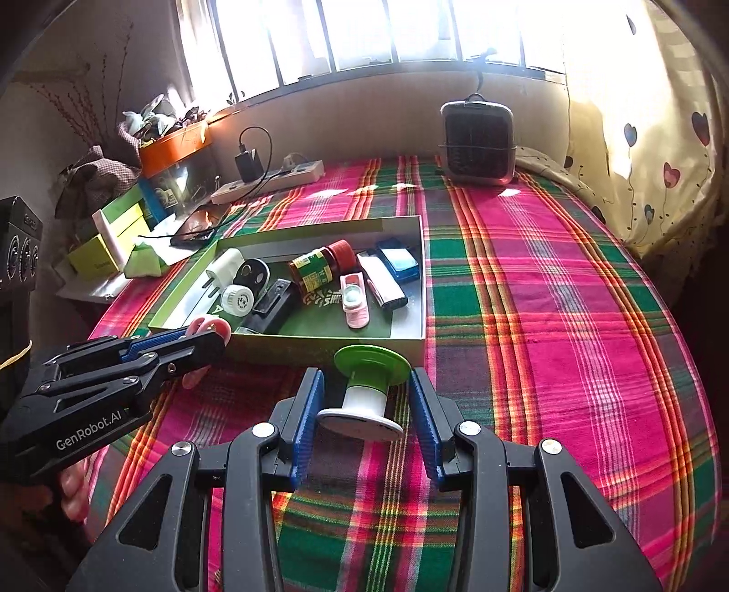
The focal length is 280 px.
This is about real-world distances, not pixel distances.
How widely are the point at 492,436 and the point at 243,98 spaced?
837 mm

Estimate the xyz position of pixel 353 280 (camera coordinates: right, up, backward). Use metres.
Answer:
(-0.007, 0.020, -0.226)

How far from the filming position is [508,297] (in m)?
0.210

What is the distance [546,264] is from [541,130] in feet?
1.472

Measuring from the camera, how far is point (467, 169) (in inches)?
14.58

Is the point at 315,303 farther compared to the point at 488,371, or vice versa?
the point at 315,303

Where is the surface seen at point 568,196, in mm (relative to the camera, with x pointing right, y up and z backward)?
(331, 175, -335)

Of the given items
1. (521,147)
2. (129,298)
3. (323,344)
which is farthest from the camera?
(521,147)

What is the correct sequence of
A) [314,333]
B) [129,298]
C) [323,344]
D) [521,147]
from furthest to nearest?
[521,147]
[129,298]
[314,333]
[323,344]

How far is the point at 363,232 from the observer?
0.273 meters

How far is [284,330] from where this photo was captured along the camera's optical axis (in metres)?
0.224

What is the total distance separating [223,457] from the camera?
6.8 cm

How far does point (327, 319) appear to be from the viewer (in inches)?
8.87

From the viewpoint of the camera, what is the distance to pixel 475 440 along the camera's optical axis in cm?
7.0

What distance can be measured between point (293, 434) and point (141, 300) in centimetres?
39.1

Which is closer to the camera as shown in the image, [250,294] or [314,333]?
[314,333]

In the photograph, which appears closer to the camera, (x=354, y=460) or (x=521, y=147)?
(x=354, y=460)

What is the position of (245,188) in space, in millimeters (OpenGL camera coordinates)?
(-245, 244, -513)

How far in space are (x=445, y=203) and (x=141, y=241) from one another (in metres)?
0.454

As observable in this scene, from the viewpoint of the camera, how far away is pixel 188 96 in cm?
51.1

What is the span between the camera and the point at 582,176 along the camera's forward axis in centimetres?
43.0

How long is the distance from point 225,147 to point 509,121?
2.305ft

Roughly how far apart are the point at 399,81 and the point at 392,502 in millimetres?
669
